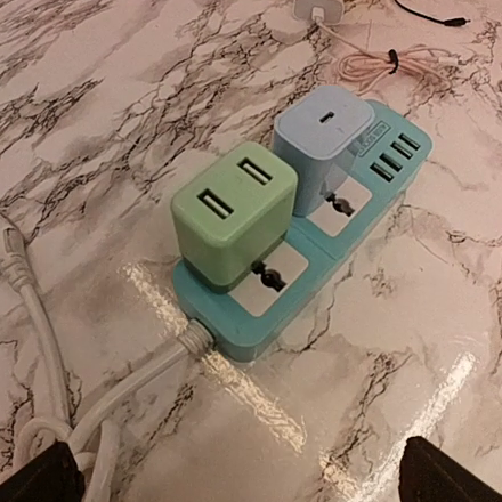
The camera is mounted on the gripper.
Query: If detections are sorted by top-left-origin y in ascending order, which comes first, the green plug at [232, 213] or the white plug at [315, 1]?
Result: The white plug.
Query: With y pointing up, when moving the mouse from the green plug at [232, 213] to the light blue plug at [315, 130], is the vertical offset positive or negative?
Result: Positive.
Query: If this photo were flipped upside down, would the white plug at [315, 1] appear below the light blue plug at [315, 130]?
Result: Yes.
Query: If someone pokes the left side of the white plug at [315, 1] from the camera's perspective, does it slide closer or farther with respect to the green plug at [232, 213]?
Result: Farther.
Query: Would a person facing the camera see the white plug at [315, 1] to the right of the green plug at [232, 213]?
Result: No.
